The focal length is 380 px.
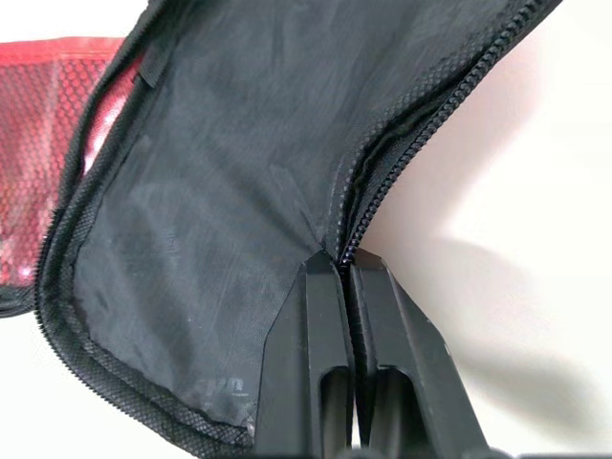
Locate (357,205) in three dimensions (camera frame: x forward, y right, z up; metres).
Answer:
(0.083, 0.012, 0.005)

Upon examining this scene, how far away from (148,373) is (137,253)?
40mm

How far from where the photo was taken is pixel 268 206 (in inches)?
4.61

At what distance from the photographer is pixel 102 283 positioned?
0.131 metres

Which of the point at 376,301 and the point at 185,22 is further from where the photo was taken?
the point at 185,22

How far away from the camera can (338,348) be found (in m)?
0.062

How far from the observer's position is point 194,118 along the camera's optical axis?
5.26 inches

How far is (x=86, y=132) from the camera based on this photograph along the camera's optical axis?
145 millimetres

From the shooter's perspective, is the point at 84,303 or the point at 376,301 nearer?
the point at 376,301

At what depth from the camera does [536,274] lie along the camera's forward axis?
0.098 m

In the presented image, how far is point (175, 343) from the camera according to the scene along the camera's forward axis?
4.56 inches

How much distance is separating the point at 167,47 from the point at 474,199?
0.391 ft

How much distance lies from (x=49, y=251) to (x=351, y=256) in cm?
12.0

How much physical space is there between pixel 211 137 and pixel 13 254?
9.7cm

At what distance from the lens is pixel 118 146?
143 millimetres

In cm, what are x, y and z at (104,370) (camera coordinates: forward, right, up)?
(11.9, -6.2, -4.5)

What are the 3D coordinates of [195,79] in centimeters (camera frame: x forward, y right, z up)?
(13.6, -3.8, 5.4)

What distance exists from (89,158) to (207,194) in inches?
2.30

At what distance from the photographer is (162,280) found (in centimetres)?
12.3

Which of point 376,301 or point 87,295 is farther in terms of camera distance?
point 87,295

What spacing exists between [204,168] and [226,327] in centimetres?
5.2
